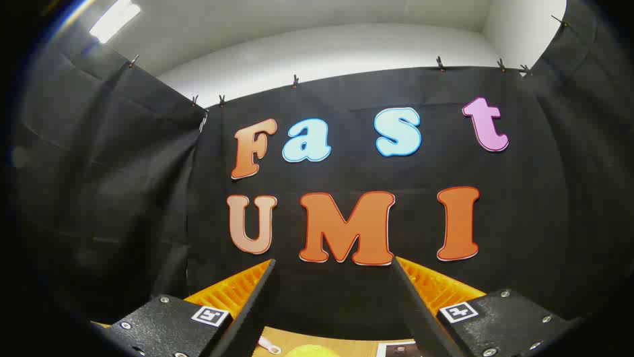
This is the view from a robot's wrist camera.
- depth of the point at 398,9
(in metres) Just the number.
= 1.41
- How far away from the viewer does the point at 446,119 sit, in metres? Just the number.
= 0.86
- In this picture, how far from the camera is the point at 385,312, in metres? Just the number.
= 0.70
